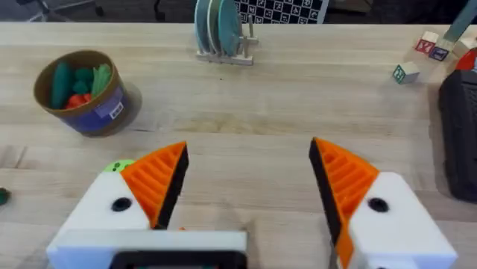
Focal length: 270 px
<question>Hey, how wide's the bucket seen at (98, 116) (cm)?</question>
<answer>15.7</answer>
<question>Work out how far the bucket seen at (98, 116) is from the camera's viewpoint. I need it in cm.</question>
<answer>46.6</answer>
